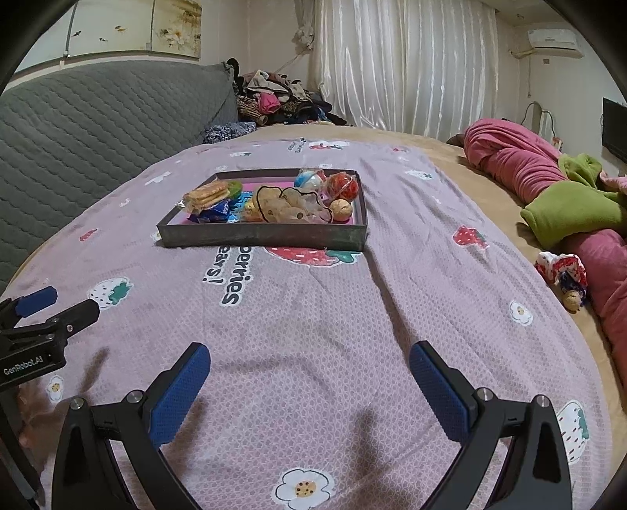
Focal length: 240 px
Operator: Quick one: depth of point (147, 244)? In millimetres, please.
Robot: 317 millimetres.
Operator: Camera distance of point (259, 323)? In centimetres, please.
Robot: 19.6 centimetres.
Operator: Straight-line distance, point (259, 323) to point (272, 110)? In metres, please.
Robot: 1.793 metres.
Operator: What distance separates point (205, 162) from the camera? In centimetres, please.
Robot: 62.8 centimetres.
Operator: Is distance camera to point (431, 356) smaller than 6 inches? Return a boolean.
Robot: True
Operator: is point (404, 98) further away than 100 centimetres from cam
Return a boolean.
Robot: True
